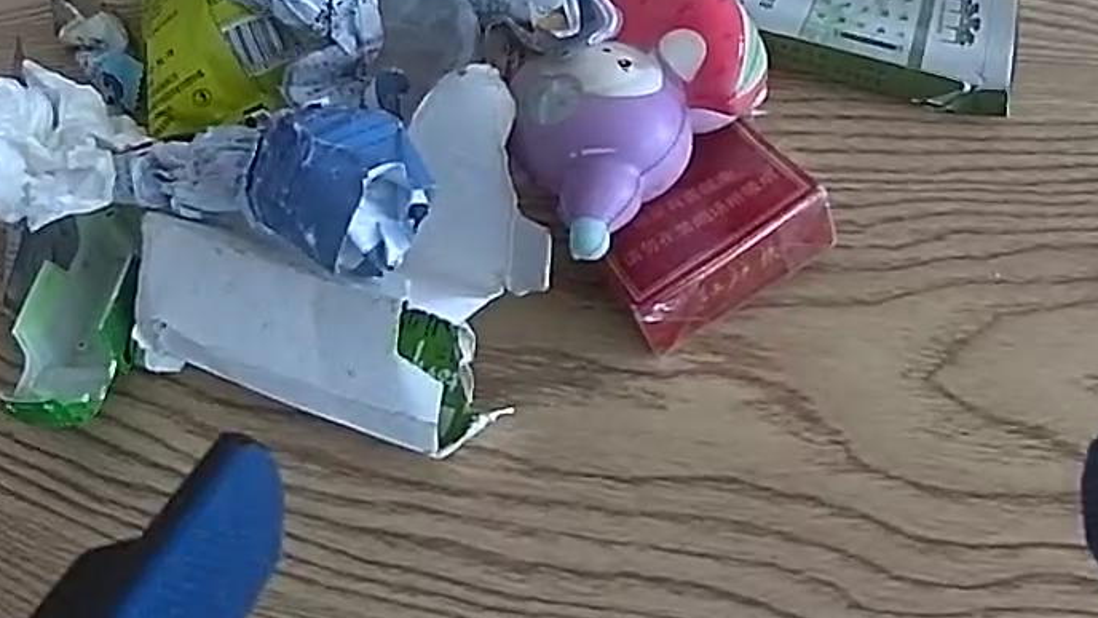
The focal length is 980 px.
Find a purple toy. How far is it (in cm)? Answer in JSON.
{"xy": [602, 136], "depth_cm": 21.9}
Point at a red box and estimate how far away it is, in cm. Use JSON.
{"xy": [744, 214], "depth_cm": 24.6}
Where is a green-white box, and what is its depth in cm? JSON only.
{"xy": [904, 27], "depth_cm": 30.1}
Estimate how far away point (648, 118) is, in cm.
22.1
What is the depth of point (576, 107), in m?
0.221
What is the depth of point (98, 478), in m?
0.229
